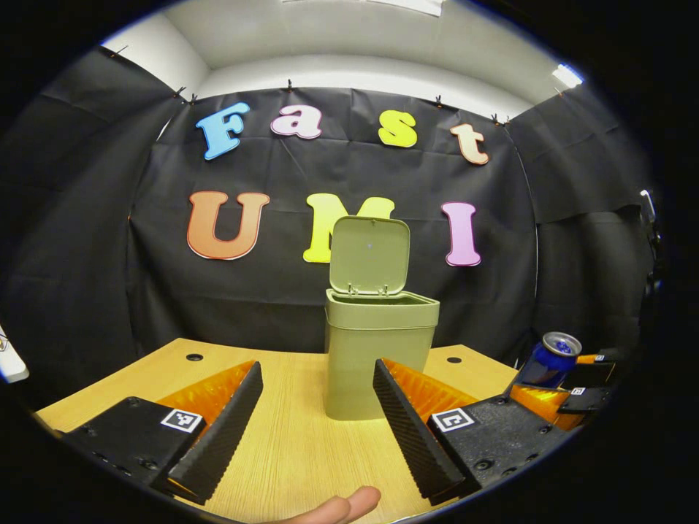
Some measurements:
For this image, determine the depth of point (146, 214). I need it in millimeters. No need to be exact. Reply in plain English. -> About 594 mm.
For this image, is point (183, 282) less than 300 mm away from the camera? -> no
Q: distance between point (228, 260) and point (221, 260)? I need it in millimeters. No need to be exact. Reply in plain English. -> ~26 mm
